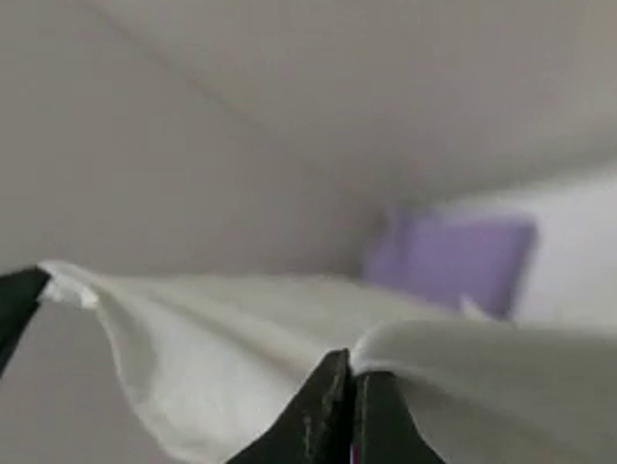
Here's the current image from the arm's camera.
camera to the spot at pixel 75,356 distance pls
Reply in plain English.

It's 35.3 inches away.

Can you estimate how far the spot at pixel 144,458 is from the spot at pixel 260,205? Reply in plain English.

Close to 12.2 inches.

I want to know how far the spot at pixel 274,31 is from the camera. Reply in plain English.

The depth is 35.5 inches.

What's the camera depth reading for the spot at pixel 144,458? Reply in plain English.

It's 36.5 inches away.

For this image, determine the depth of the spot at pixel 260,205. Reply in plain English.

I'd say 41.7 inches.

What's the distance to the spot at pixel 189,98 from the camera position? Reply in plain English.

Roughly 40.1 inches from the viewpoint.

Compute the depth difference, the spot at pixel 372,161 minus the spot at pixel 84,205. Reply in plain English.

The gap is 5.9 inches.

